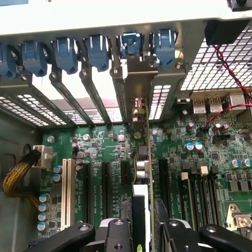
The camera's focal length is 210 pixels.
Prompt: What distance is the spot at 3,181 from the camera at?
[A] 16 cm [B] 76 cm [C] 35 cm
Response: [A]

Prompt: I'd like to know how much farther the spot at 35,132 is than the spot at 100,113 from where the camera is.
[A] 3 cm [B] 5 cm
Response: [A]

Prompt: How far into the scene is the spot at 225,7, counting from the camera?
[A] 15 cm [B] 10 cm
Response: [B]

